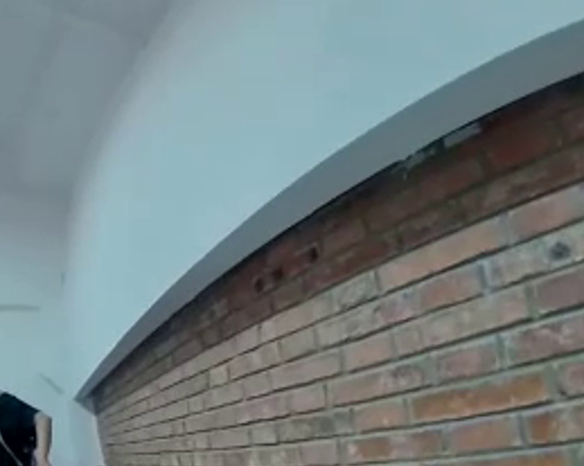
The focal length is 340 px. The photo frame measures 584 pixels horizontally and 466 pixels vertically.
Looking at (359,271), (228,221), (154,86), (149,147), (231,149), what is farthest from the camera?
(154,86)

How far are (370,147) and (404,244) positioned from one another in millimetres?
164

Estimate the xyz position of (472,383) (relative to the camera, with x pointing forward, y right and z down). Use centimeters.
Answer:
(39.8, 24.8, 20.8)

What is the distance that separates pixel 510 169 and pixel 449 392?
35.3cm

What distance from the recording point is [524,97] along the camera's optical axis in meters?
0.45

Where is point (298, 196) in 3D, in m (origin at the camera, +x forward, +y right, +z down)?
(0.628, 0.011, -0.063)

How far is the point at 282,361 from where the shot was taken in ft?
2.39

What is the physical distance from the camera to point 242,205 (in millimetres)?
695

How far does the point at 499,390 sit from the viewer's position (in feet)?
1.19

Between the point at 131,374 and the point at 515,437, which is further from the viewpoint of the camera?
the point at 131,374

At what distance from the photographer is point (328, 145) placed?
54.4 cm

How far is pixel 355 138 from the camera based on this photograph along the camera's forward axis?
0.50 m

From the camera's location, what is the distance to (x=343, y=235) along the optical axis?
66.4 cm

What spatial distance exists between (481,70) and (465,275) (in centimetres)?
28.2

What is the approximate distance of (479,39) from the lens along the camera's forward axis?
15.28 inches

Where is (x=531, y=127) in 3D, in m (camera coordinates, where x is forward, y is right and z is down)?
(0.431, 0.331, -0.181)

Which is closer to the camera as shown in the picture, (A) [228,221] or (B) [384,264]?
(B) [384,264]

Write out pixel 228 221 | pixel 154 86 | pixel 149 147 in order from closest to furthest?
1. pixel 228 221
2. pixel 149 147
3. pixel 154 86

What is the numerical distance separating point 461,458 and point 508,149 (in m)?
0.48

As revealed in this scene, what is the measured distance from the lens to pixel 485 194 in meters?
0.46

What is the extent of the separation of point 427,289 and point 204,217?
0.53 metres

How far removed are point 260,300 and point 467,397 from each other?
0.55m

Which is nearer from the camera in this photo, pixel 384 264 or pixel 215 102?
pixel 384 264
